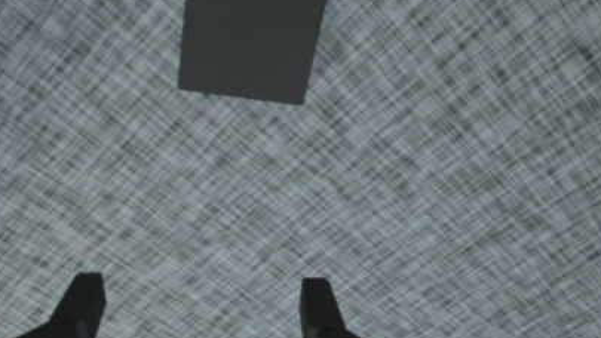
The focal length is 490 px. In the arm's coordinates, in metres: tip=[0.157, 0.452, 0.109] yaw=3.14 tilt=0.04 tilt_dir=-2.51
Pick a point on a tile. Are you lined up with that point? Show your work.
Tile: pixel (250, 27)
Where the gripper would land: (213, 118)
Offset right in the picture: about 0.017 m
Offset up in the picture: about 0.047 m
Picture right, in the arm's axes = (cos(yaw), sin(yaw)) = (cos(3.14), sin(3.14)) = (-1.000, 0.002)
Picture up, in the arm's axes = (-sin(yaw), cos(yaw)) = (-0.002, -1.000)
Move = offset right * picture right + offset up * picture up = 0.017 * (-1.000, 0.002) + 0.047 * (-0.002, -1.000) = (-0.017, -0.047) m
Target = tip + move = (0.157, 0.452) + (-0.017, -0.047) = (0.140, 0.405) m
Length of the move = sqrt((-0.017)^2 + (-0.047)^2) = 0.050 m
Lined up (within 0.02 m)? 0.050 >= 0.02, so no
